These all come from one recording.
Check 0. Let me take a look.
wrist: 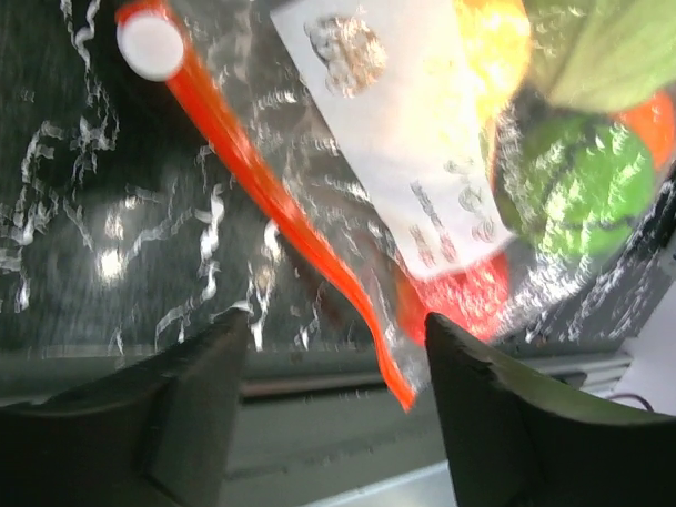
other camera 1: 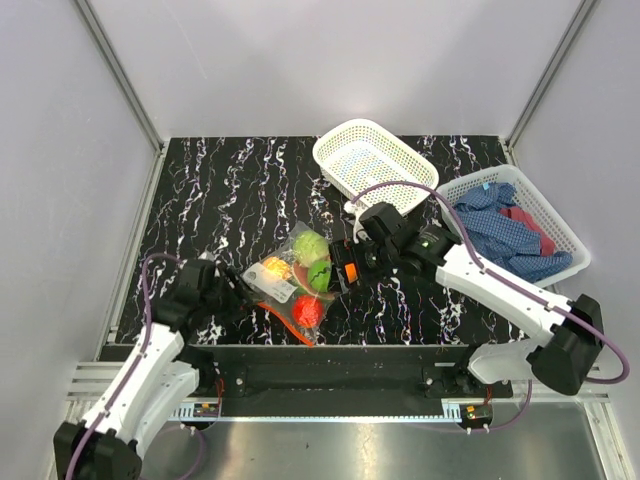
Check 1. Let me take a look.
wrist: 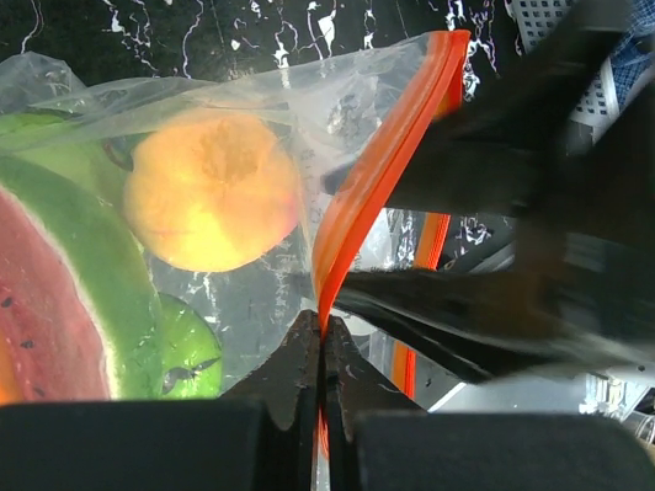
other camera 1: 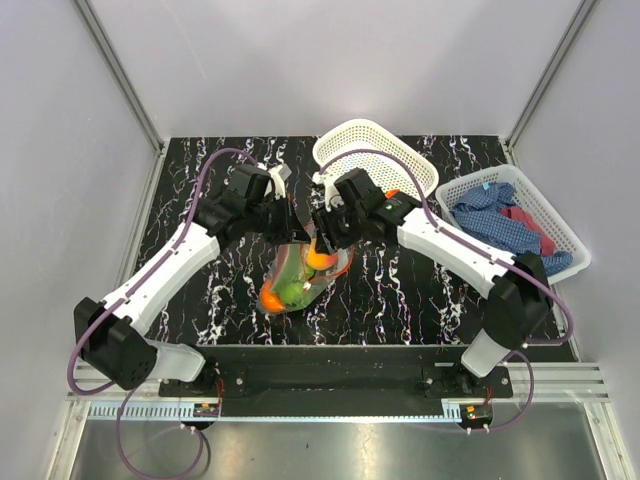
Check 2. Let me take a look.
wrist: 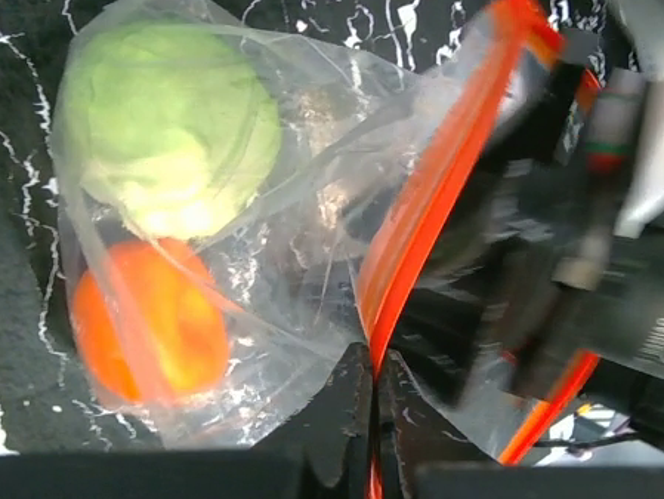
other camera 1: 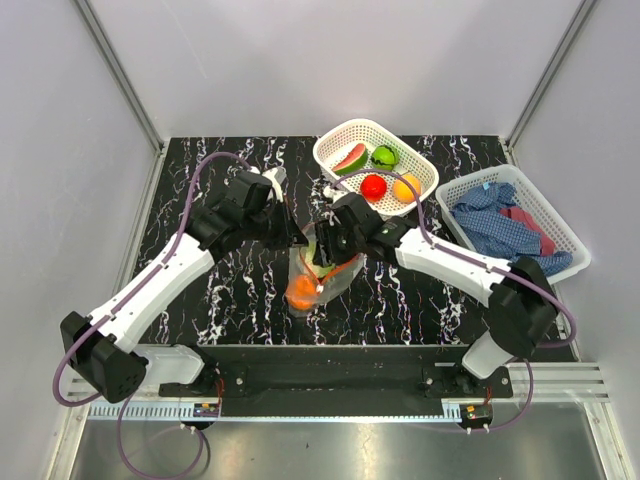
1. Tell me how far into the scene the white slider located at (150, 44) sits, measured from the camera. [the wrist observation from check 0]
~11.5 centimeters
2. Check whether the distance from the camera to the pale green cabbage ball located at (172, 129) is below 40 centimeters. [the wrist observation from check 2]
Yes
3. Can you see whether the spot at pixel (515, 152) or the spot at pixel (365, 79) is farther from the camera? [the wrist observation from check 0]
The spot at pixel (515, 152)
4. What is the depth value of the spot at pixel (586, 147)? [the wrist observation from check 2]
~15.1 centimeters
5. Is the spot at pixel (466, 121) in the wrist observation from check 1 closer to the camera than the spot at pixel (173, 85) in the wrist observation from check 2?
Yes
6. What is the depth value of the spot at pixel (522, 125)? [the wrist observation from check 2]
~18.1 centimeters
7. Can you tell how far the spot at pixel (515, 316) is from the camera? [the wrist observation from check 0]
~25.3 centimeters
